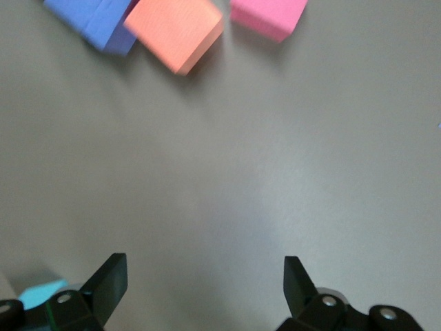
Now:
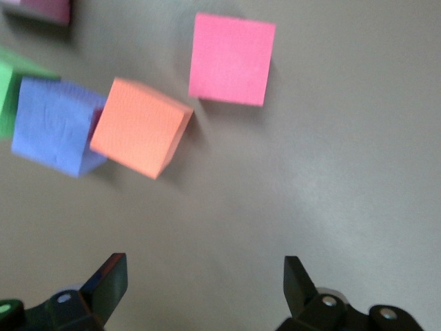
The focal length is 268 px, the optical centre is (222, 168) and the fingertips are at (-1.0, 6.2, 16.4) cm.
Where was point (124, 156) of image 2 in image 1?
[154, 40]
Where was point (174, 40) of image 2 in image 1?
out of view
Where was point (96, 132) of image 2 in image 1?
[135, 10]
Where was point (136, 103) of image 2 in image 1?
out of view
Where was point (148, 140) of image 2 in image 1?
[181, 31]
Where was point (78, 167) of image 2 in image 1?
[107, 40]
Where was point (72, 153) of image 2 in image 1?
[106, 22]
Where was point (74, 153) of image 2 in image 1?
[107, 23]
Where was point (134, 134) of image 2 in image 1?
[170, 21]
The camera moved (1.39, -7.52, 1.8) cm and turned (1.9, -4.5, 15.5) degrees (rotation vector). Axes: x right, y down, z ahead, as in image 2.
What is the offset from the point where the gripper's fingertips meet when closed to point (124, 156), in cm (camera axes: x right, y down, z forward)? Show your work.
In image 1: (154, 40)
Lens distortion: small
With the camera's turn undone = (154, 40) rotated by (-1.9, 4.5, -15.5) degrees = (147, 72)
Shift in y = 72 - 156 = -84 px
Pixels from centre = 72 - 168 = -96 px
Depth = (focal length * move down - pixels from centre * move ahead) / shift = (268 * (-7.52) - (-96) * 1.8) / (-84) = (-2015.36 - (-172.8)) / (-84) = -1842.56 / (-84) = 21.9 cm
Right of the camera = (x - centre x) * depth / focal length = (124 - 222) * 21.9 / 268 = -8.0 cm
Down from the camera = (y - centre y) * depth / focal length = (156 - 168) * 21.9 / 268 = -1.0 cm
Offset = (right, down, depth) - fingertips = (-8.0, -1.0, 21.9) - (-1.0, 6.2, 16.4) = (-7.0, -7.2, 5.5) cm
Would the fingertips close on that exact spot? no
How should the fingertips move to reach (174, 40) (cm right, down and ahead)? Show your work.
In image 1: out of view, so can't triangulate
Estimated depth ~ 25.3 cm
Right of the camera = (x - centre x) * depth / focal length = (174 - 222) * 25.3 / 268 = -4.5 cm
Down from the camera = (y - centre y) * depth / focal length = (40 - 168) * 25.3 / 268 = -12.1 cm
Offset = (right, down, depth) - fingertips = (-4.5, -12.1, 25.3) - (-1.0, 6.2, 16.4) = (-3.5, -18.3, 8.9) cm
Would the fingertips close on that exact spot? no
